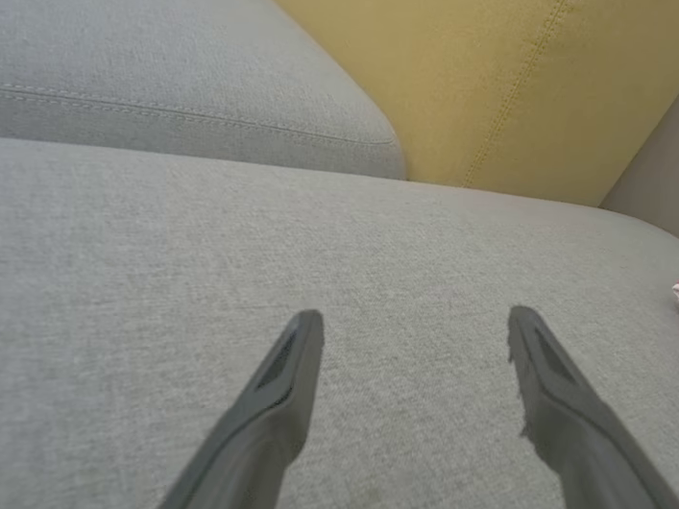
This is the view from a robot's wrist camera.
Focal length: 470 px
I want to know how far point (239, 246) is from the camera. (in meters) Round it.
It's about 0.20 m away.
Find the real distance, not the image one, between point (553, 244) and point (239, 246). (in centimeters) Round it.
It's about 22 cm.
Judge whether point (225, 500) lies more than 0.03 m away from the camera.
yes
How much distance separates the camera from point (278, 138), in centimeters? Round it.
That's 45 cm.
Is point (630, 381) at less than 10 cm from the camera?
no
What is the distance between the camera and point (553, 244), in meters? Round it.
Point (553, 244) sits about 0.32 m away.
